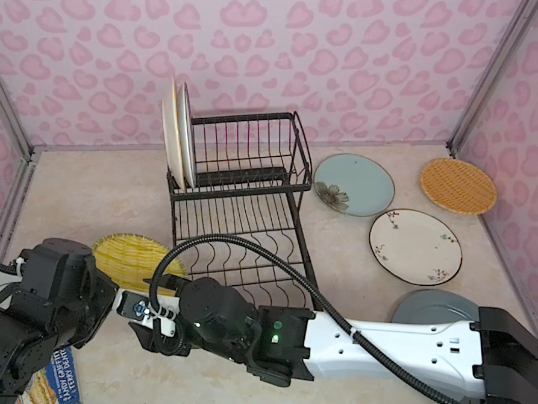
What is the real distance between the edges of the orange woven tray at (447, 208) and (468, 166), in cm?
14.6
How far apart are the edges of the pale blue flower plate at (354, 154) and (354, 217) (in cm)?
19.2
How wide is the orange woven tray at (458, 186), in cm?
18.3
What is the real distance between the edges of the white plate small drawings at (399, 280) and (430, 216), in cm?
19.5
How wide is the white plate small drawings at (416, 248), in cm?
20.4
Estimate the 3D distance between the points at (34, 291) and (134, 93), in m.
0.732
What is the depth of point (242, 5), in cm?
96.8
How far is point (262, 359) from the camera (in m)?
0.535
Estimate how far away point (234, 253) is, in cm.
99.0
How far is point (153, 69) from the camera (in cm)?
108.5
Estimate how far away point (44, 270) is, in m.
0.480
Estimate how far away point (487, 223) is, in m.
1.117
